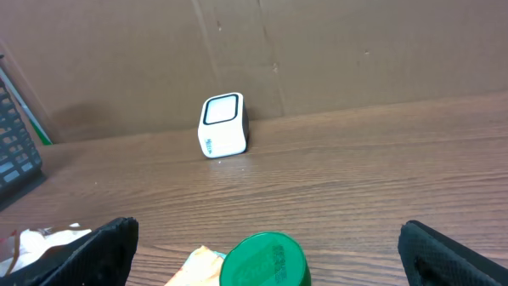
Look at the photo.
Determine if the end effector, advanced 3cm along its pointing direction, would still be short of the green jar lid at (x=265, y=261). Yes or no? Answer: Yes.
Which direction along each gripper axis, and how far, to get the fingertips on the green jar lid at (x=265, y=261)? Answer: Left 0.3cm / down 10.1cm / forward 7.4cm.
